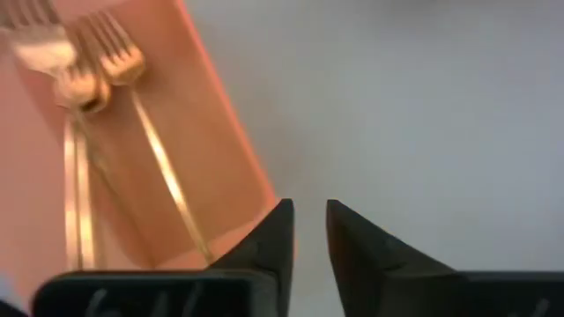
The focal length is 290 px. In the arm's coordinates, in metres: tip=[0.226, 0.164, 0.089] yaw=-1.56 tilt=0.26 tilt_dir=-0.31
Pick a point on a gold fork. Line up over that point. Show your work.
Gold fork: at (118, 52)
Going straight down, the gripper lands at: (288, 175)
Error right in the image ≈ -0.101 m
Error up in the image ≈ 0.077 m
Image right, in the arm's axes = (cos(yaw), sin(yaw)) = (cos(-1.56), sin(-1.56)) = (0.011, -1.000)
Image up, in the arm's axes = (-sin(yaw), cos(yaw)) = (1.000, 0.011)
Move = error right × image right + error up × image up = -0.101 × (0.011, -1.000) + 0.077 × (1.000, 0.011) = (0.076, 0.102) m
New position = tip + move = (0.226, 0.164) + (0.076, 0.102) = (0.302, 0.266) m
Length of the move = √(0.076² + 0.102²) = 0.127 m
Lined up before the move (within 0.02 m)? 0.127 ≥ 0.02, so no
